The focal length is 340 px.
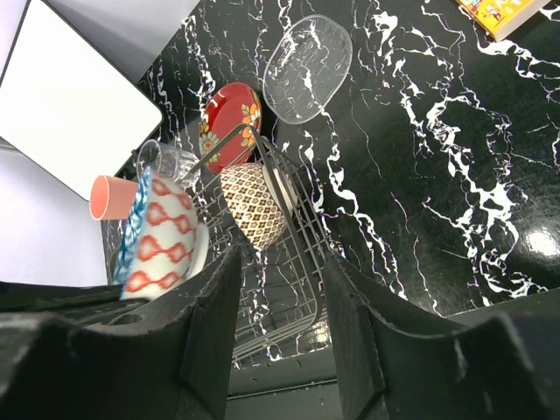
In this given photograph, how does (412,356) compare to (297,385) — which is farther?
(297,385)

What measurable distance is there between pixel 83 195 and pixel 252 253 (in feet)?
2.046

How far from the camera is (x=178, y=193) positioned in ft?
0.809

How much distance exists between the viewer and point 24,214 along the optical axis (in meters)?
0.858

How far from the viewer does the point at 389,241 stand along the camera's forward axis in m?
0.402

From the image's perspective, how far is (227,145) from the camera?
590 millimetres

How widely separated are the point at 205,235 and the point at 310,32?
1.246 ft

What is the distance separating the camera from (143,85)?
32.60 inches

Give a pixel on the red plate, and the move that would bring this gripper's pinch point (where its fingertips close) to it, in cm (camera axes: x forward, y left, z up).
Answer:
(229,113), offset (44.5, 9.2, 19.4)

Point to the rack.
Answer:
(303, 254)

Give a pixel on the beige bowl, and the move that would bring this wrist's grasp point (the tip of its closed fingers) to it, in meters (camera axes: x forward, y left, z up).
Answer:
(254, 206), offset (0.233, 0.031, 0.027)

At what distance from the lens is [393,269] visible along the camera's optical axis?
1.299ft

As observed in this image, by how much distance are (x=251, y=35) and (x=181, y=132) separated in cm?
23.8

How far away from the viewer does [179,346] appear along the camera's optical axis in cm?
6.7

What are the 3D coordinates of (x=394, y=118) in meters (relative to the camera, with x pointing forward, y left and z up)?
(0.409, -0.132, 0.114)

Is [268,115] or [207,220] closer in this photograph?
[268,115]

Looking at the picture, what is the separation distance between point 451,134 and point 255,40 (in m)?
0.376

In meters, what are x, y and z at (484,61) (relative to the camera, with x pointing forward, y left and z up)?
(0.350, -0.207, 0.157)

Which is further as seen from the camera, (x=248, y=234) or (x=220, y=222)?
(x=220, y=222)

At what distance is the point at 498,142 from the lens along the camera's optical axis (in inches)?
13.23
